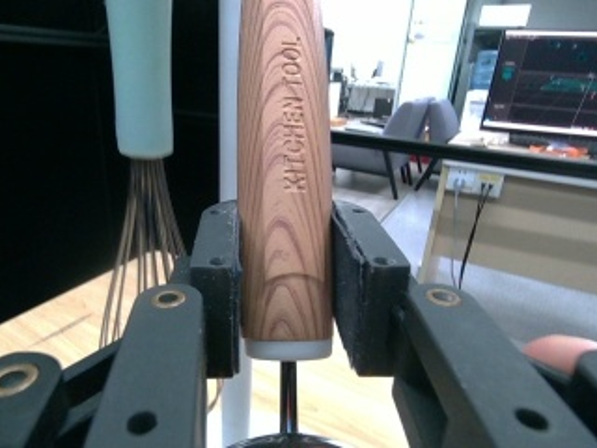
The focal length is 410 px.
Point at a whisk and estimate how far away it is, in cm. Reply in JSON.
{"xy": [142, 122], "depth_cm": 15.4}
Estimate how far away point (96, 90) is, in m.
1.287
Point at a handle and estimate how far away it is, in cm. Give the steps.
Location: (284, 168)
Opposite edges: (239, 180), (330, 179)
Size in the image = √((330 - 239)² + (180 - 179)²) = 91 px
Real size ≈ 2.2 cm
Depth = focal length · real size / size in the image = 410 · 2.2 / 91 = 9.9 cm
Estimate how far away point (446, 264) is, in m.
1.684
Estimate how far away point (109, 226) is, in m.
1.477
